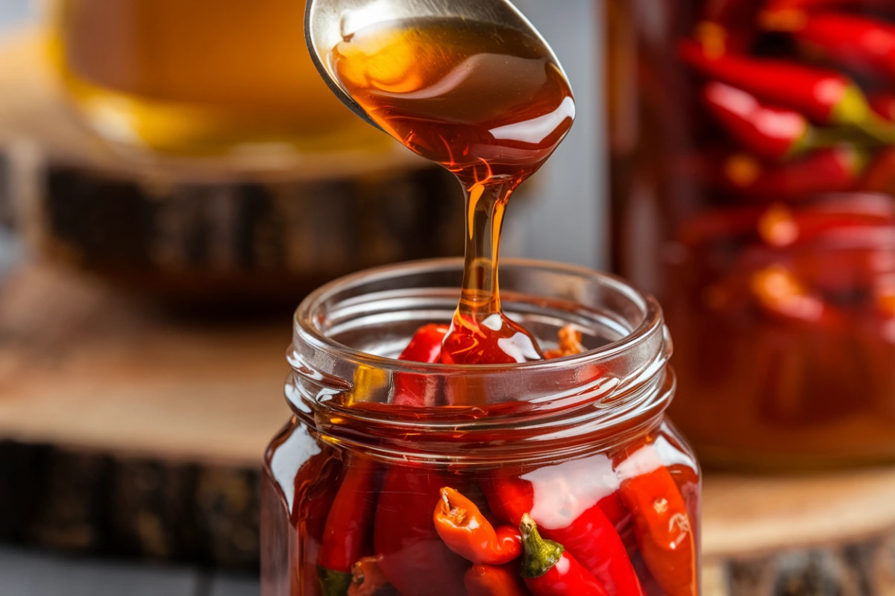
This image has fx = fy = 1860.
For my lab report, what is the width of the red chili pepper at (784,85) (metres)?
0.010 metres.
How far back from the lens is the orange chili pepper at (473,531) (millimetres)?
266 millimetres.
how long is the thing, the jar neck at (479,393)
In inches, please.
2.2 inches.
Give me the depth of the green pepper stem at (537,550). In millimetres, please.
267 millimetres.
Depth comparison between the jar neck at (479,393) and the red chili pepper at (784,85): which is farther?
The red chili pepper.
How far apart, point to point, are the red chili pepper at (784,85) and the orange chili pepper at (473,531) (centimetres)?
18.7 centimetres.
